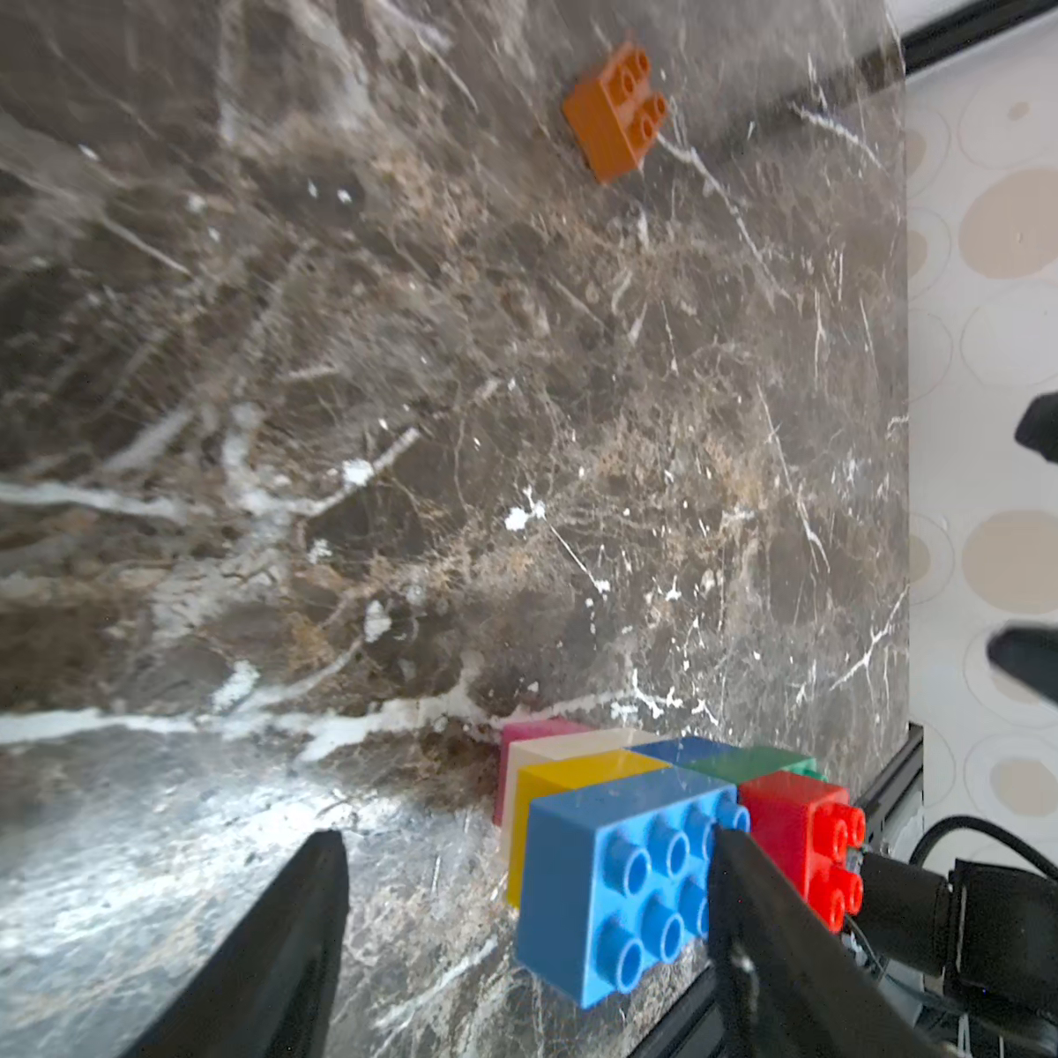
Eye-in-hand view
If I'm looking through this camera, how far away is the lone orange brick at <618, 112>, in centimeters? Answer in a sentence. The camera is 22.3 cm from the lone orange brick at <618, 112>.
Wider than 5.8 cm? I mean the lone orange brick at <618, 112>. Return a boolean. false
